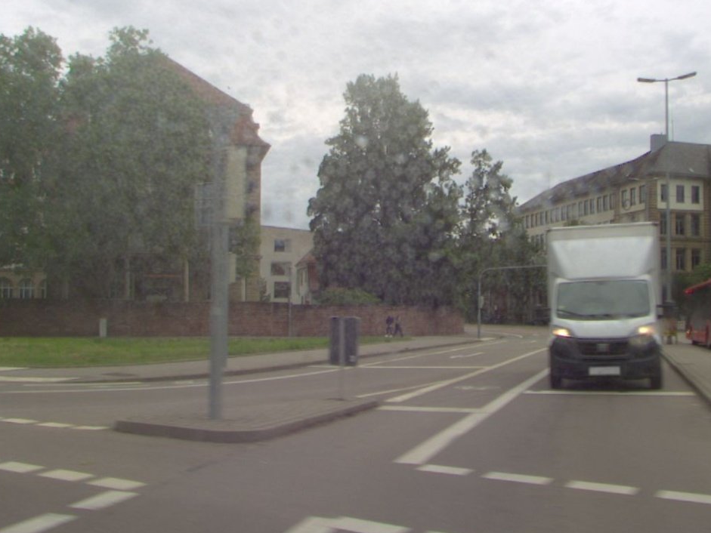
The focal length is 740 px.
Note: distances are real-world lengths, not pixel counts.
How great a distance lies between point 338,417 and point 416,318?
49.0 metres

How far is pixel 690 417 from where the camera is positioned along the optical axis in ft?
32.0

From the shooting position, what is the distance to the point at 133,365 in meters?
20.3

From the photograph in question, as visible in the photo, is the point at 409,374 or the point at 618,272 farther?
the point at 409,374

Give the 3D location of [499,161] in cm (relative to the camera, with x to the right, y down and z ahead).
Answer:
(1241, -863, 6370)

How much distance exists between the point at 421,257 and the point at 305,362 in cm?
3643

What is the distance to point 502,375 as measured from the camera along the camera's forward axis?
59.0ft

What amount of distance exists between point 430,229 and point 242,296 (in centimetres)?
1613

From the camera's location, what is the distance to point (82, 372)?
1847cm

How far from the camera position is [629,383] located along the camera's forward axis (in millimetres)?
14925

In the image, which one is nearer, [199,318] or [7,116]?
[7,116]

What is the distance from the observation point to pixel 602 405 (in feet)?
36.5

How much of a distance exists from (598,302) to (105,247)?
4074 centimetres

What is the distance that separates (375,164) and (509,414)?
55.5m

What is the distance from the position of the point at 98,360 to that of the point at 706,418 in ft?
53.1

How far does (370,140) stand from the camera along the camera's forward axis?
226 feet

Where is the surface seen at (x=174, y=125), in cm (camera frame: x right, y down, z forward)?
(-1117, -837, 4626)

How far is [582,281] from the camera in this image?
580 inches

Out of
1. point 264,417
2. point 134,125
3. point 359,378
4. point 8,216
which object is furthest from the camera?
point 134,125

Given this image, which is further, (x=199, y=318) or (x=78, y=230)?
(x=199, y=318)

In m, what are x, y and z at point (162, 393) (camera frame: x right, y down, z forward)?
(-3.66, 2.32, 14.08)

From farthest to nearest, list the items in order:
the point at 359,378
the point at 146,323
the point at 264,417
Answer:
the point at 146,323 > the point at 359,378 > the point at 264,417

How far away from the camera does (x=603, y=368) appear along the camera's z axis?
13.1 m
